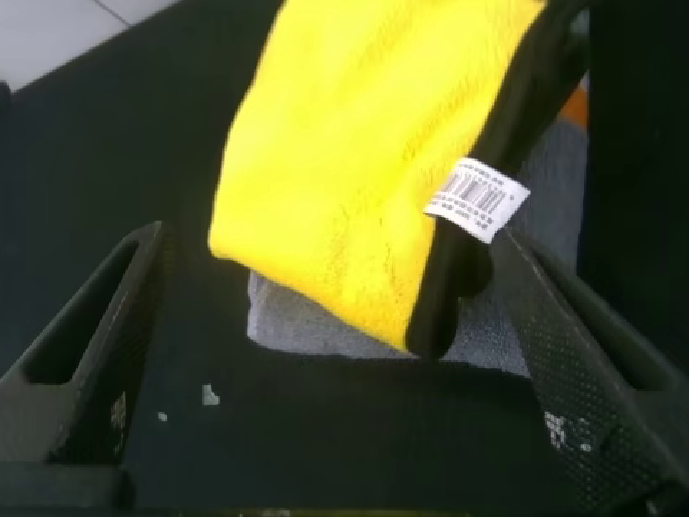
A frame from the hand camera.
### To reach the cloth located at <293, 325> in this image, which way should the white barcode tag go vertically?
down

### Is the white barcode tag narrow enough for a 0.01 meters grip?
No

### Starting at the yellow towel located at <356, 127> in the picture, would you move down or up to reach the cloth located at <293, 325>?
down

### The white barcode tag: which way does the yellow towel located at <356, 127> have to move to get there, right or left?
right

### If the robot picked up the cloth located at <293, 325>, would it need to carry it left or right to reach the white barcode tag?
right

